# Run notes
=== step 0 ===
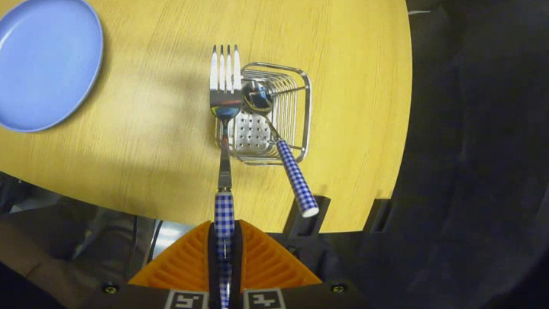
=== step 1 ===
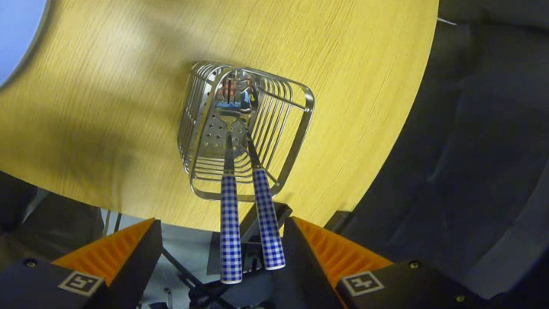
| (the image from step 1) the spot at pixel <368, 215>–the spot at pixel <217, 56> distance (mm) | 460 |
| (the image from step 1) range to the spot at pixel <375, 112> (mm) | 368 |
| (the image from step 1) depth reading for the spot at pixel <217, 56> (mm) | 229 |
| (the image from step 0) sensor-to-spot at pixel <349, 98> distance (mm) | 390 |
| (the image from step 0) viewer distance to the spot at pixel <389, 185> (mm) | 464 |
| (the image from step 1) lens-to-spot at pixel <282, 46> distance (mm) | 254 |
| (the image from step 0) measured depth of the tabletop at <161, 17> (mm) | 259 |
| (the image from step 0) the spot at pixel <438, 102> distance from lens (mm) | 503 |
